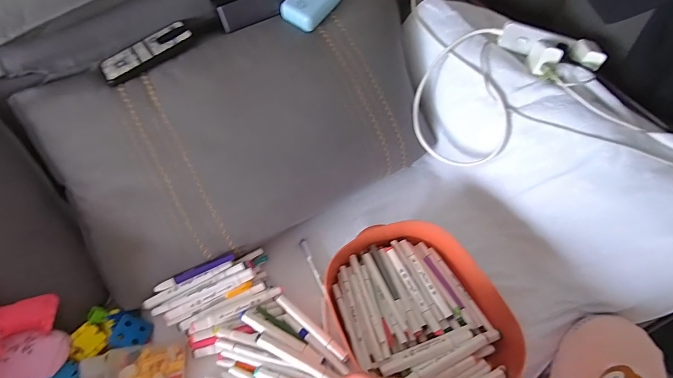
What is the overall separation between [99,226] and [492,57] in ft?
2.45

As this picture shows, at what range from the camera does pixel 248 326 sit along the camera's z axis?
574 mm

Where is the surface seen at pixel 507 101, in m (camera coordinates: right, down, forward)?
(0.298, -0.153, 0.633)

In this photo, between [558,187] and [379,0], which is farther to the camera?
[379,0]

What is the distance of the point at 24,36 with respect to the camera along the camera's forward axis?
553 mm

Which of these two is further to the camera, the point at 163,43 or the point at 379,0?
the point at 379,0

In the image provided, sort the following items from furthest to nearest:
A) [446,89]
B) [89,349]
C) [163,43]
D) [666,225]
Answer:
[446,89] → [163,43] → [89,349] → [666,225]

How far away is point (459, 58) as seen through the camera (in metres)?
0.68

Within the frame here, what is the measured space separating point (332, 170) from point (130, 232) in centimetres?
35.4

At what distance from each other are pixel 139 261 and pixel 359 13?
0.59 m

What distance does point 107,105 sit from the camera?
580 millimetres

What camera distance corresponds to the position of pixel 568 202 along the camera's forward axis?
1.837 feet

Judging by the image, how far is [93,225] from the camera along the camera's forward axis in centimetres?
60.1

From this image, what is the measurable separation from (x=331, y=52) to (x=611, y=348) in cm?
62.0

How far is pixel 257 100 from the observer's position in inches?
24.90

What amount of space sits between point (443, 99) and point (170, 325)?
631 millimetres

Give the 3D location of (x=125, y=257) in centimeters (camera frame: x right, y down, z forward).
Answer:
(-33.9, 11.0, 58.2)

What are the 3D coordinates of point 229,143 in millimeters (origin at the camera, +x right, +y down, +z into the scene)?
(-184, -78, 619)

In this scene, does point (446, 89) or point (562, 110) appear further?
point (446, 89)

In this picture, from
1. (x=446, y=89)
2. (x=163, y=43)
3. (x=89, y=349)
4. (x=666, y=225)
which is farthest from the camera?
(x=446, y=89)

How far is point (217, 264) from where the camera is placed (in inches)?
23.44

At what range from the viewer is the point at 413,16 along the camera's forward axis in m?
0.76

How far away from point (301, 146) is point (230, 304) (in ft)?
0.96
